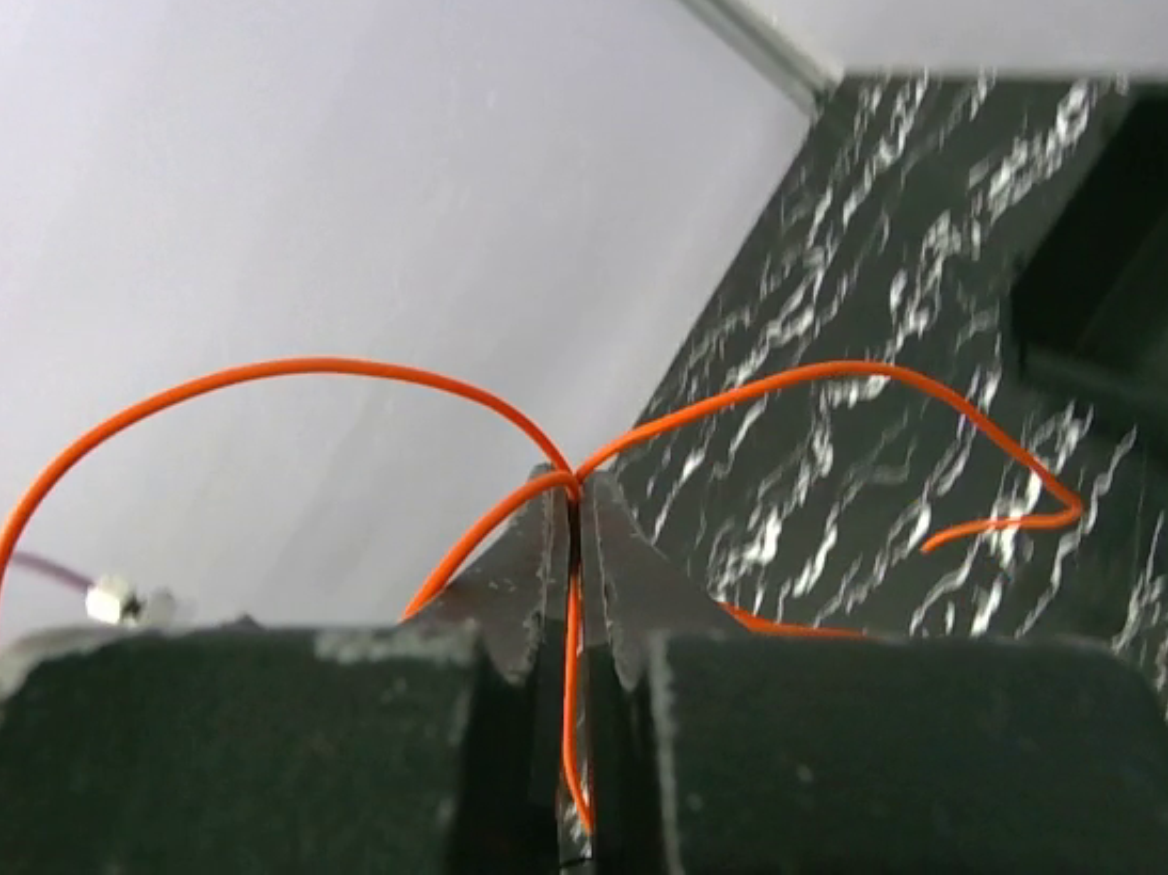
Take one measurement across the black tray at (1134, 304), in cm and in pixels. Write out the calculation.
Real size ~ 18.1 cm
Edges: (1131, 103), (1131, 423)
Size in the image = 423 - 103 = 320 px
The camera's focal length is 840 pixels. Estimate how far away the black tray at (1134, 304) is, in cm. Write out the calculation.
Depth = focal length * real size / size in the image = 840 * 18.1 / 320 = 47.5 cm
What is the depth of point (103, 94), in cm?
64.2
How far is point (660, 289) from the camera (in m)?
0.892
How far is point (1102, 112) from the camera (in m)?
0.572
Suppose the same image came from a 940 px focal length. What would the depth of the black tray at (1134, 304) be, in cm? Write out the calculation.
Depth = focal length * real size / size in the image = 940 * 18.1 / 320 = 53.2 cm
